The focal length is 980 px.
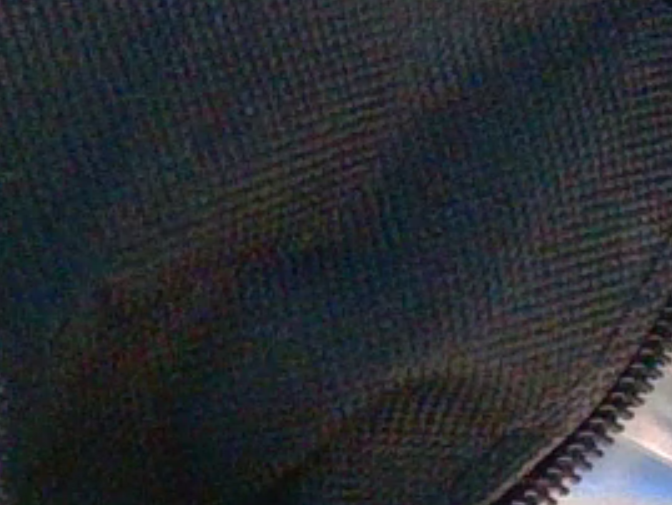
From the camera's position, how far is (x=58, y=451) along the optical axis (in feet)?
0.264

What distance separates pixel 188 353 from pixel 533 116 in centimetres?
4.0

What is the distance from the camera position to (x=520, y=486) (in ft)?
0.298

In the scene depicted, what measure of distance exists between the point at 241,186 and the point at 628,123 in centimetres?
3.9

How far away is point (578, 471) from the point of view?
3.62 inches

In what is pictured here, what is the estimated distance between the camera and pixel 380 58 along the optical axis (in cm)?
9.1

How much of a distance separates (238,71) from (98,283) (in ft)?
0.072

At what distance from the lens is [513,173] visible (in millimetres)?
92

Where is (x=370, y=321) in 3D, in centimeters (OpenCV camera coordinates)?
(0.3, 0.6, 8.6)

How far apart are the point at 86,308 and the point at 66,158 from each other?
12mm

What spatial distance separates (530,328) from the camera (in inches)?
3.50

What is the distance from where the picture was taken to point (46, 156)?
0.255 feet

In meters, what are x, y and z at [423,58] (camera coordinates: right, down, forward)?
(0.008, -0.018, 0.093)

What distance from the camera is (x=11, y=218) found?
7.7 cm

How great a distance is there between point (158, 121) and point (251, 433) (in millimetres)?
28

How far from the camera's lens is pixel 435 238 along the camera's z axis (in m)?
0.089

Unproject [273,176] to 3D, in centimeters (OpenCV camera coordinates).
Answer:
(-0.6, -0.7, 8.6)

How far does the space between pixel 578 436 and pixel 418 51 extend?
39 mm
